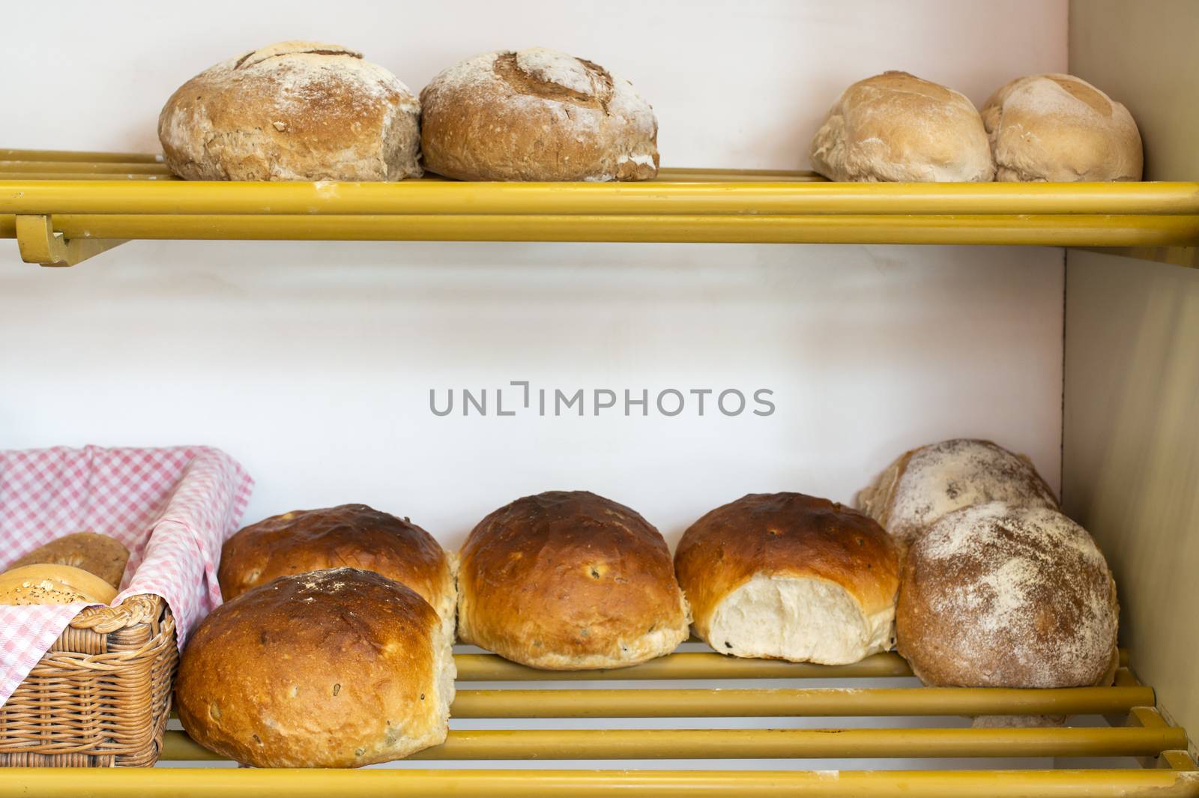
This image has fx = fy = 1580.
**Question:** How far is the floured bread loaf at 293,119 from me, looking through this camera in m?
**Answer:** 1.215 meters

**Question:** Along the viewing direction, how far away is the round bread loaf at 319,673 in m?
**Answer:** 1.178 meters

